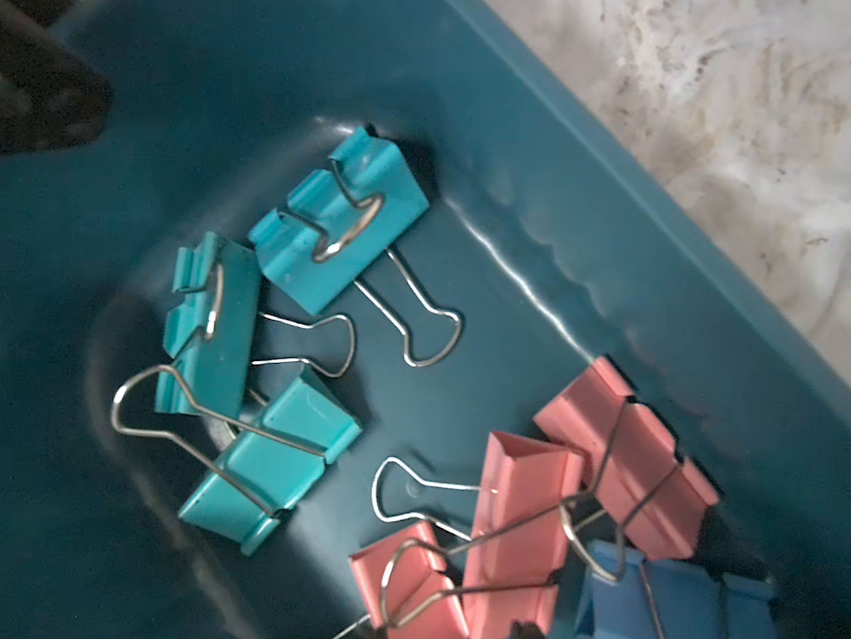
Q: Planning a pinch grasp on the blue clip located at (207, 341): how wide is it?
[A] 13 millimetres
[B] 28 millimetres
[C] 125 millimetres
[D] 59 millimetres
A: B
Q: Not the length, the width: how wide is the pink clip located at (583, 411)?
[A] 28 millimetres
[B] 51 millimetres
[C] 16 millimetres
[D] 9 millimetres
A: A
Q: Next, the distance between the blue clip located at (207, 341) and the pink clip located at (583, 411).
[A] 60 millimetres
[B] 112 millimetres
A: B
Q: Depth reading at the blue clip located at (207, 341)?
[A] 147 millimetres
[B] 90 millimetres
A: A
